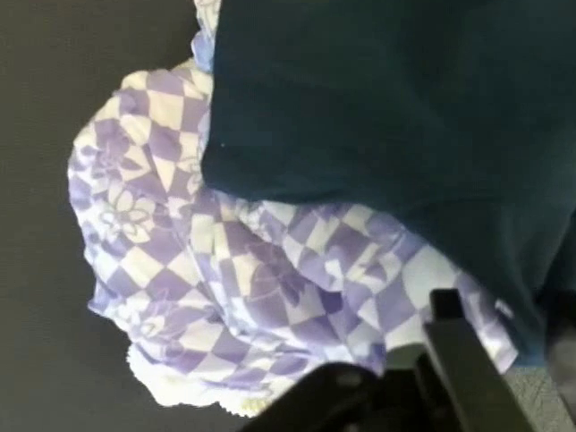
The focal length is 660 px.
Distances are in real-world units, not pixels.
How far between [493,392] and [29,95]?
0.994 ft

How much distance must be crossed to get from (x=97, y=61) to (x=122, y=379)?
0.572 feet

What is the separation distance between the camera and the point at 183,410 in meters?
0.399

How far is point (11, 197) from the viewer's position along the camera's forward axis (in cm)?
35.7

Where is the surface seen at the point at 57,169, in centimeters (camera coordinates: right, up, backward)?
(-11.5, 2.3, -35.7)

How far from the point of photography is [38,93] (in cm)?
34.7

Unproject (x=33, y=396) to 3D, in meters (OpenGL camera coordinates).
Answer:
(-0.137, -0.099, -0.382)

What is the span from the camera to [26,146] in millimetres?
352

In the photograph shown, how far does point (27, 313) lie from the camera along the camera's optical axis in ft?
1.218

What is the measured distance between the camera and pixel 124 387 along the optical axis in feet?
1.279

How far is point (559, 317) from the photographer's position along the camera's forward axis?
0.513 ft

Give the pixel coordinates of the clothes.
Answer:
[360, 141]

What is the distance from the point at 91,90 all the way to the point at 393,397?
10.85 inches

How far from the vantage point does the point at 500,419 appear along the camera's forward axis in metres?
0.094
